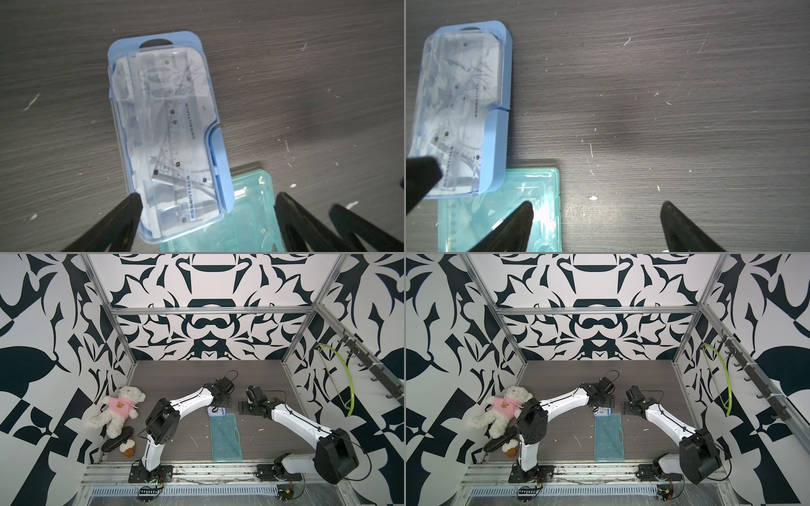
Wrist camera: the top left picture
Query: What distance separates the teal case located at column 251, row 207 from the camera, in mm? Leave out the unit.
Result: 195
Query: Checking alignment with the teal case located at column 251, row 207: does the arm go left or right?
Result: right
